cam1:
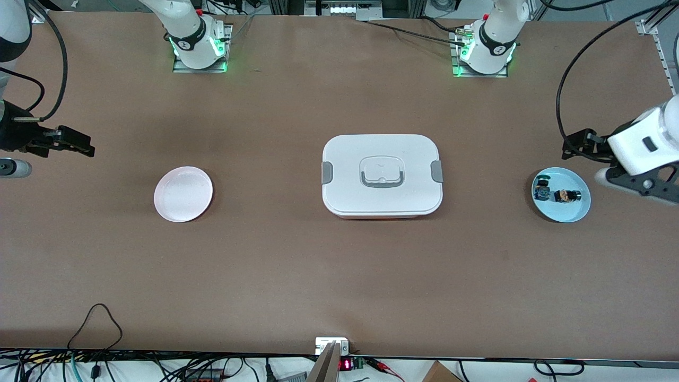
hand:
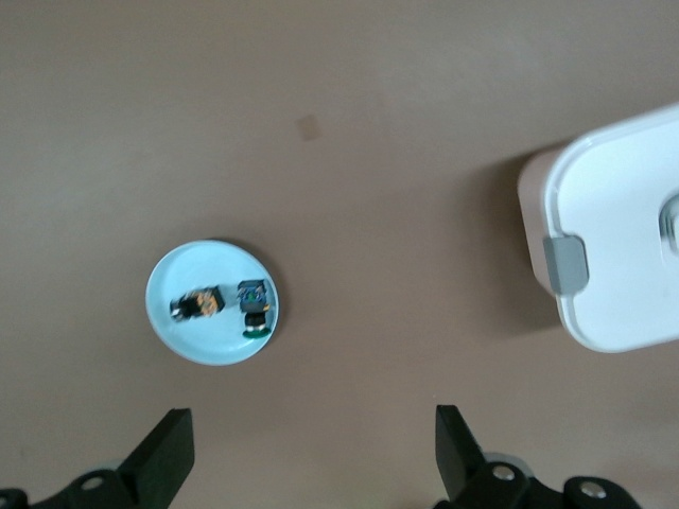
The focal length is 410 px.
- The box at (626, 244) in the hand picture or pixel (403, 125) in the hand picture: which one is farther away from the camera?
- Pixel (403, 125) in the hand picture
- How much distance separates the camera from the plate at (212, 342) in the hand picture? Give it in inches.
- 23.8 in
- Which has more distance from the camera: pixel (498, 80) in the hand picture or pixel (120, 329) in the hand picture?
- Pixel (120, 329) in the hand picture
